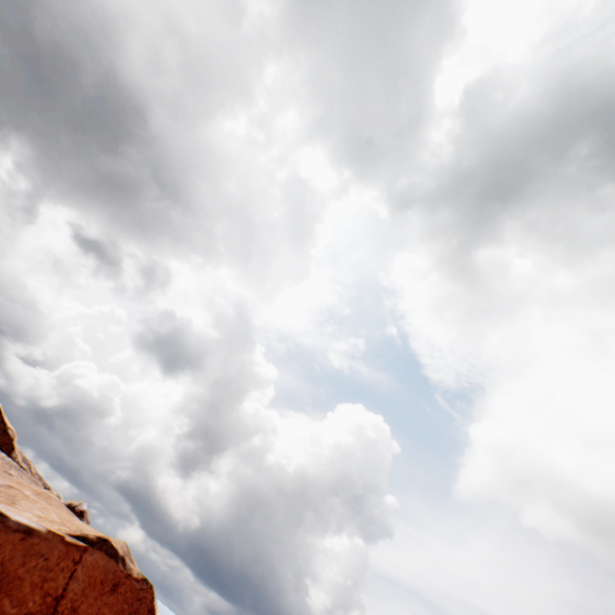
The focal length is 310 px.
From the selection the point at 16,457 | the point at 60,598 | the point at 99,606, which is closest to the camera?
the point at 60,598

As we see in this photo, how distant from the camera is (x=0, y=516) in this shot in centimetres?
899

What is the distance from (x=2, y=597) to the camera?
905 cm

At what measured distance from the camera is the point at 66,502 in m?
25.8

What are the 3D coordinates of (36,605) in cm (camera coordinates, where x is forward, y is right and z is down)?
(980, -863, 951)

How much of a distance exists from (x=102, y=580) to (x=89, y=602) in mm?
626

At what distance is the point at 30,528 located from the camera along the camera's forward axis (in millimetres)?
9578

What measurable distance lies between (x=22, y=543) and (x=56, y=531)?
3.65ft

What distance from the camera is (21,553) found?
9305mm

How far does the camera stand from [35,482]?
31531 mm

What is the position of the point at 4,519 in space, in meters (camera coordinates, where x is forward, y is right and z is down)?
(9.02, -8.90, 6.22)

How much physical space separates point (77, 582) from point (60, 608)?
696mm

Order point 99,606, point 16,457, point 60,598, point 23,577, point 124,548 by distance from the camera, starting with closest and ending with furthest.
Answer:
point 23,577
point 60,598
point 99,606
point 124,548
point 16,457

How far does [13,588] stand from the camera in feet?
30.4

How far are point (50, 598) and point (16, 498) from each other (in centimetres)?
386

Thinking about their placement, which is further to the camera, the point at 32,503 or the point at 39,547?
the point at 32,503

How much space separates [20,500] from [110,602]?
5327 mm

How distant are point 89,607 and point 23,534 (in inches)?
177

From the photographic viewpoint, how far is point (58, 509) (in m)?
14.1

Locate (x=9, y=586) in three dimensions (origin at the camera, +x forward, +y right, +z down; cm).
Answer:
(916, -888, 831)

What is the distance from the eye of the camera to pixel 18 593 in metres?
9.39

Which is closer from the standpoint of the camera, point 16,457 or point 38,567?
point 38,567

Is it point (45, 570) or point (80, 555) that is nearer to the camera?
point (45, 570)
